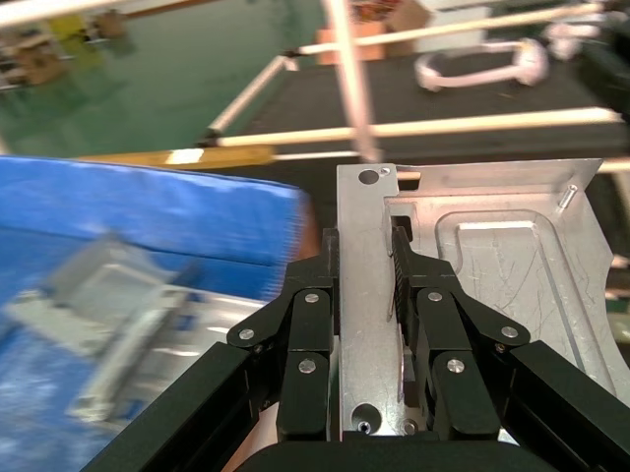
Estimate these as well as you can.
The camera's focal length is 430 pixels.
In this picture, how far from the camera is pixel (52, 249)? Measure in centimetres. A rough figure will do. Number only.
46

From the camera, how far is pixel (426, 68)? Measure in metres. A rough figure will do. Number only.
1.16

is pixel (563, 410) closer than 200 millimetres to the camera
yes

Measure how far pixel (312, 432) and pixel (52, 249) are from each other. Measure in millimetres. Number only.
463

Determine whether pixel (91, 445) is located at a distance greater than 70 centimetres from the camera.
no

